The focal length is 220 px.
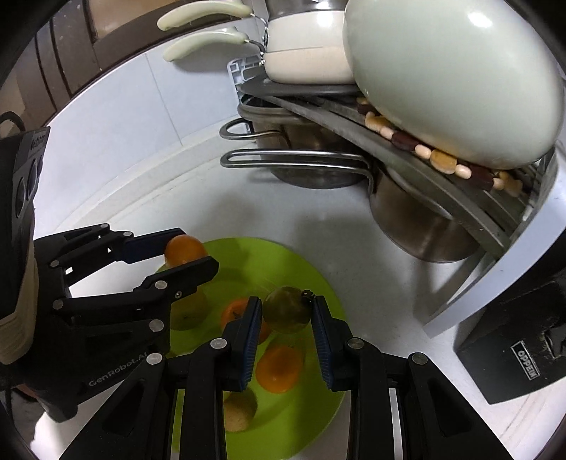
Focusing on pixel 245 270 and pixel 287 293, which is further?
pixel 245 270

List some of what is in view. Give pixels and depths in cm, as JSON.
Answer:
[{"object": "green fruit", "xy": [287, 309], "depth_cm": 10.5}, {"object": "green plate", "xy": [283, 262], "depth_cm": 19.7}]

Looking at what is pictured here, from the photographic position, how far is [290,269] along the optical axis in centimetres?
19.2

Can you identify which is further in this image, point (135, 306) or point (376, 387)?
point (135, 306)

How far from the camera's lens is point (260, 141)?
0.239 metres

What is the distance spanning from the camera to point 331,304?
0.164 metres

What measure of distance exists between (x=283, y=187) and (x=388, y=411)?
27.7 cm

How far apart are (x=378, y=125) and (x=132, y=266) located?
0.319 meters

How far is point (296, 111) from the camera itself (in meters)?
0.167

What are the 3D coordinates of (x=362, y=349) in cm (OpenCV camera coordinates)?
(2.7, 3.8, 6.8)

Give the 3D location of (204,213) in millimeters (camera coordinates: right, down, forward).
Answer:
(-111, -41, 281)

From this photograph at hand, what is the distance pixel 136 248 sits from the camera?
0.127m

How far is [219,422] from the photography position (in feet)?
0.135

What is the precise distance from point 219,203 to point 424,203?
0.813 feet

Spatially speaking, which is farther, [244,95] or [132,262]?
[244,95]

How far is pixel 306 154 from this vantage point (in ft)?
0.700

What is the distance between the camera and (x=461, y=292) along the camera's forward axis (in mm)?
92

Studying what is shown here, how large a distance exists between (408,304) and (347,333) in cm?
12.6
